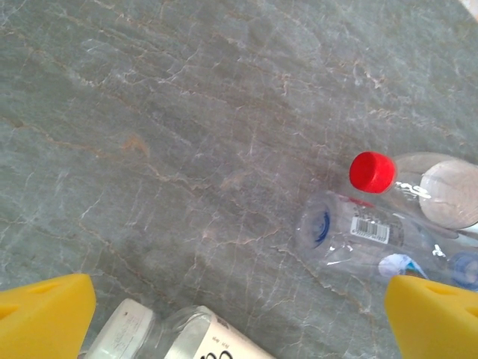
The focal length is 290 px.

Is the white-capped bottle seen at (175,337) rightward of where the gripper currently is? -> No
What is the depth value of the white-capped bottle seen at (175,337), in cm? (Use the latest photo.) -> 15.7
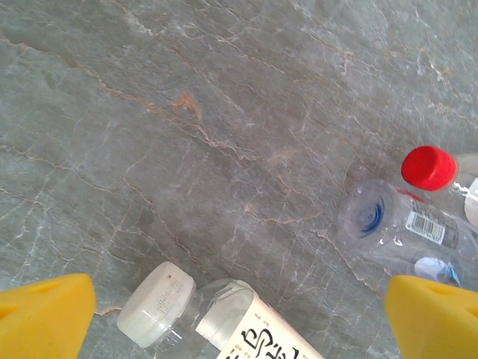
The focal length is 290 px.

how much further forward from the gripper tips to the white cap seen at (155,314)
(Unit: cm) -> 2.6
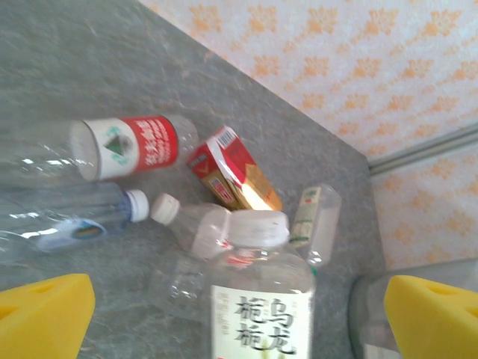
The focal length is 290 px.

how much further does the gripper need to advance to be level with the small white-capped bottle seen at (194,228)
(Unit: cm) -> 20.0
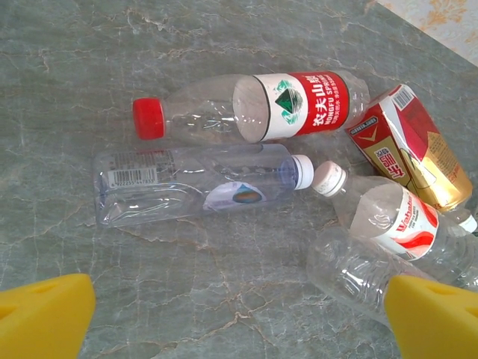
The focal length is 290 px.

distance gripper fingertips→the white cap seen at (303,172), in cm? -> 18.2
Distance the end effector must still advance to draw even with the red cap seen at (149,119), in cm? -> 14.5
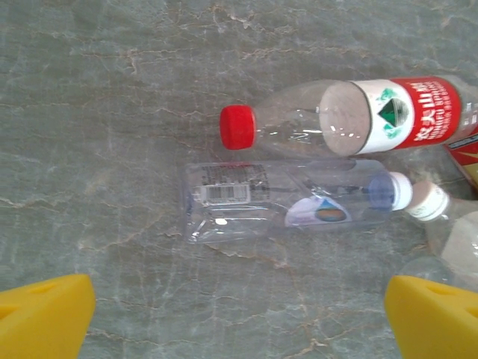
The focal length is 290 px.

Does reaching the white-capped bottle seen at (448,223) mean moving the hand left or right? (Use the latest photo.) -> right
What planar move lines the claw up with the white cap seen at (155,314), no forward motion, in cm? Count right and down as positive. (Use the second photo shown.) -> -3.9, 4.4
